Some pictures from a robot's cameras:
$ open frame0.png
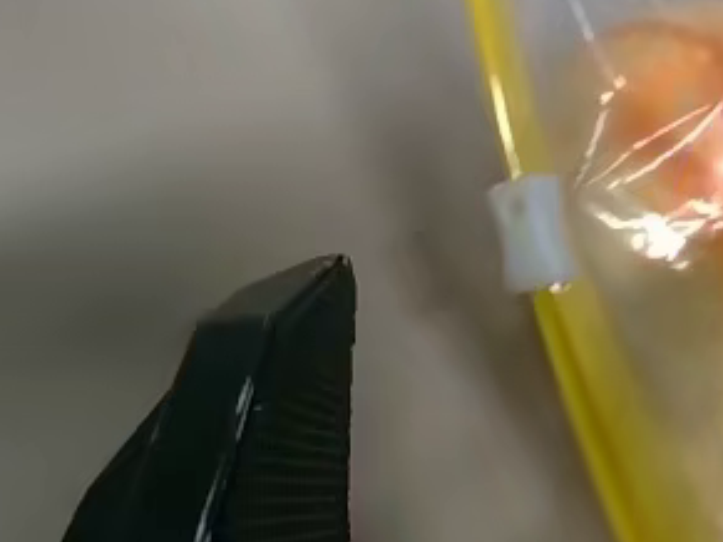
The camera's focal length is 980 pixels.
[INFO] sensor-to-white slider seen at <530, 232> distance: 11.8 centimeters
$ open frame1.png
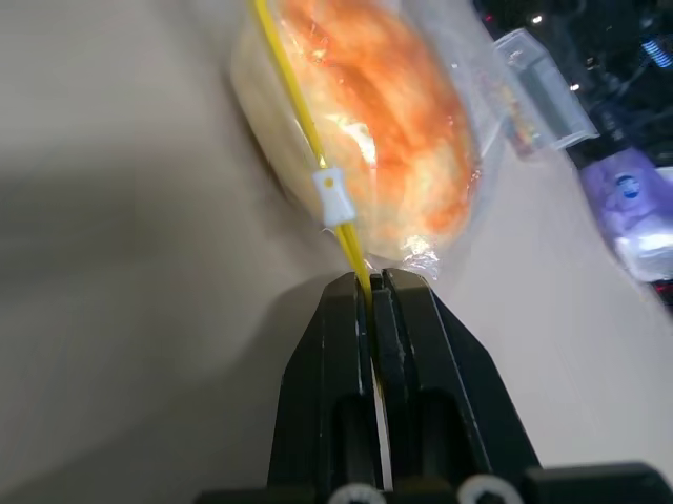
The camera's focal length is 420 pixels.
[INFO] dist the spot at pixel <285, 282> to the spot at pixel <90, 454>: 5.2 centimeters
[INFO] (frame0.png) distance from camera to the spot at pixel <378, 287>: 12.6 centimeters
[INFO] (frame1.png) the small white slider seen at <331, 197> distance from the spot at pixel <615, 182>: 47.4 centimeters
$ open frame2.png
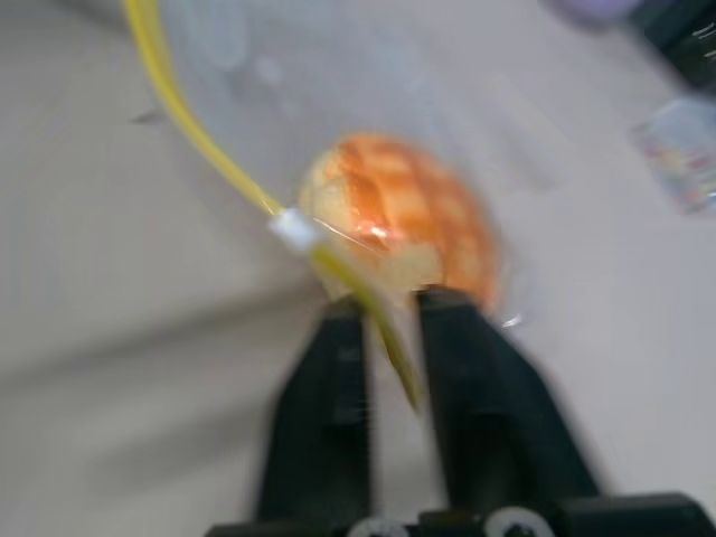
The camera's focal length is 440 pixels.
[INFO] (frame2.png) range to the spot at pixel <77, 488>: 12.0 centimeters
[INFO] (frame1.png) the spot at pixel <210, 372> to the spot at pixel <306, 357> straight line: 2.2 centimeters
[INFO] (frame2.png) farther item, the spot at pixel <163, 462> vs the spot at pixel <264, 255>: the spot at pixel <264, 255>
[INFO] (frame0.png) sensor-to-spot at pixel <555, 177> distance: 12.4 centimeters
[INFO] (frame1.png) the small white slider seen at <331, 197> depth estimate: 9.0 centimeters
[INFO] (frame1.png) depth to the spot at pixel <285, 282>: 10.3 centimeters
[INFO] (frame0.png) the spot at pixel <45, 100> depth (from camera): 11.9 centimeters
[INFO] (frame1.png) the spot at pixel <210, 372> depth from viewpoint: 8.0 centimeters
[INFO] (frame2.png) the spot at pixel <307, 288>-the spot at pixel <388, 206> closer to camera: the spot at pixel <388, 206>
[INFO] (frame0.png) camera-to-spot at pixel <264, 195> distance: 12.7 centimeters
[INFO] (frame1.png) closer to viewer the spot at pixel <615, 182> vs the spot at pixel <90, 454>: the spot at pixel <90, 454>
